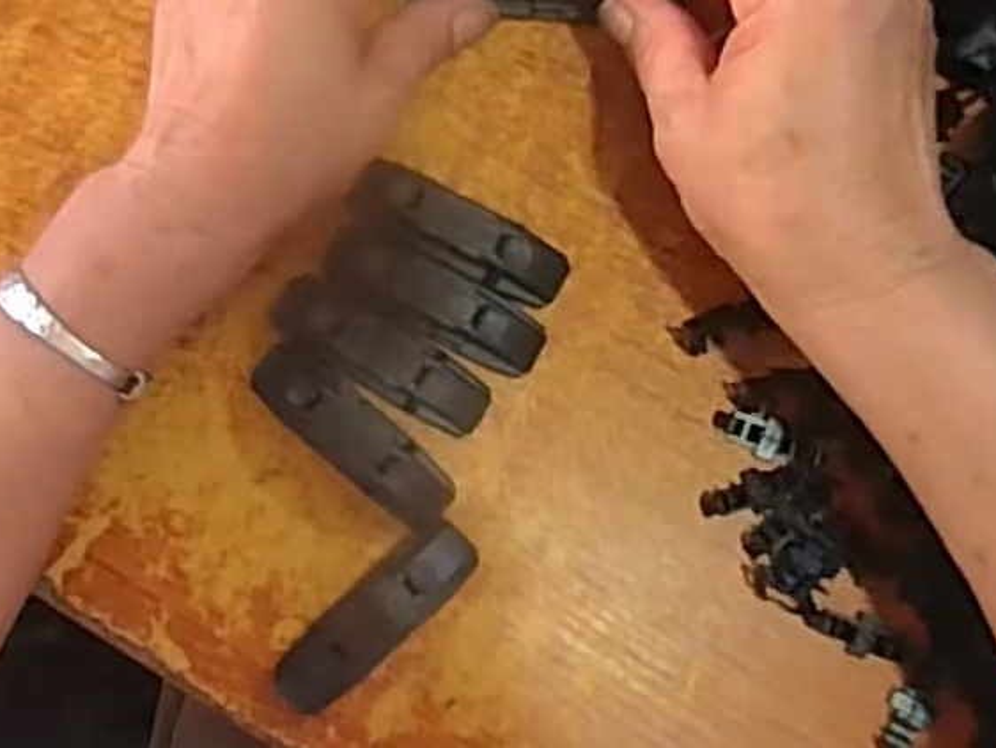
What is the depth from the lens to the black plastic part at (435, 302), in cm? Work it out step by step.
Edge pixels: (336, 239), (537, 358)
Real size parallel to the image plane: about 7.4 cm
Size in the image = sqrt((537 - 336)^2 + (358 - 239)^2) = 234 px
Focal length: about 1180 px
Distance = focal length * real size / size in the image = 1180 * 7.4 / 234 = 37.3 cm
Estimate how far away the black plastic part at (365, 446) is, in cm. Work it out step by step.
Edge pixels: (264, 356), (443, 514)
Real size parallel to the image plane: about 7.5 cm
Size in the image = sqrt((443 - 264)^2 + (514 - 356)^2) = 239 px
Distance = focal length * real size / size in the image = 1180 * 7.5 / 239 = 37.0 cm
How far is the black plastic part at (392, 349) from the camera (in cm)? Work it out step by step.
Edge pixels: (280, 294), (482, 417)
Real size parallel to the image plane: about 7.5 cm
Size in the image = sqrt((482 - 280)^2 + (417 - 294)^2) = 237 px
Distance = focal length * real size / size in the image = 1180 * 7.5 / 237 = 37.3 cm
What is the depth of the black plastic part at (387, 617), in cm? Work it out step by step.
Edge pixels: (285, 699), (464, 534)
Real size parallel to the image plane: about 7.6 cm
Size in the image = sqrt((464 - 285)^2 + (699 - 534)^2) = 243 px
Distance = focal length * real size / size in the image = 1180 * 7.6 / 243 = 36.9 cm
